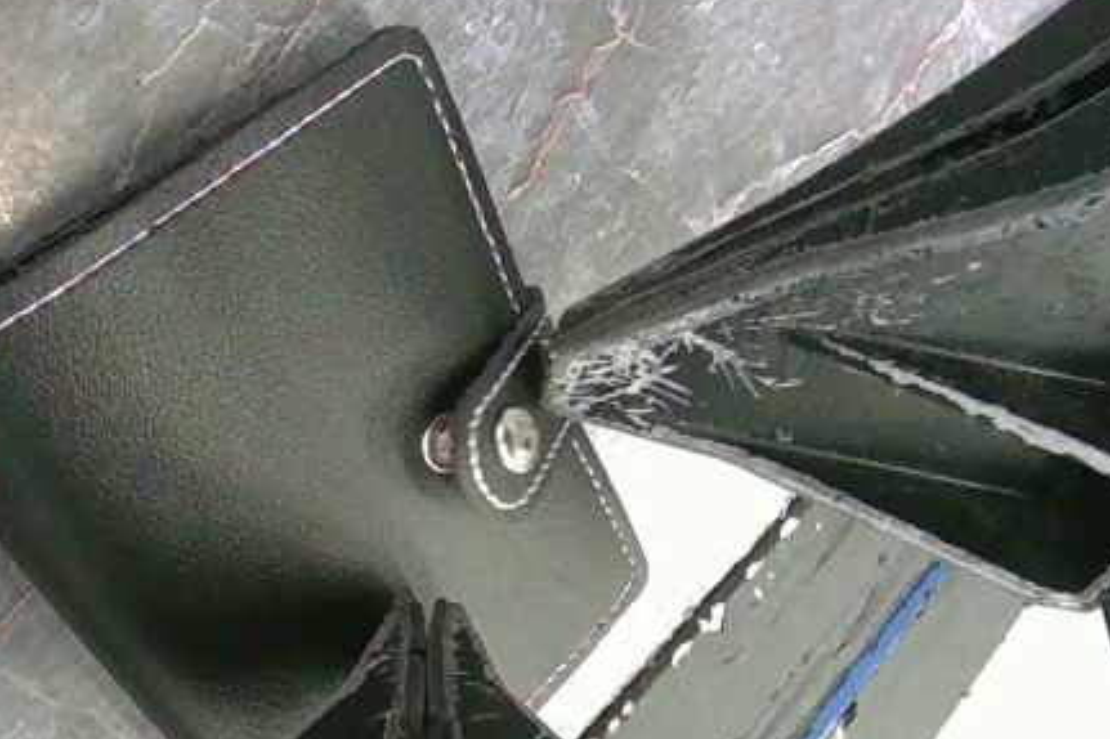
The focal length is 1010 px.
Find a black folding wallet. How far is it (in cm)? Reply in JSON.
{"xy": [194, 390], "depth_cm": 12.6}
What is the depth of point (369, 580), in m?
0.15
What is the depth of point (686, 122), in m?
0.19
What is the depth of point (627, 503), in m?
0.20
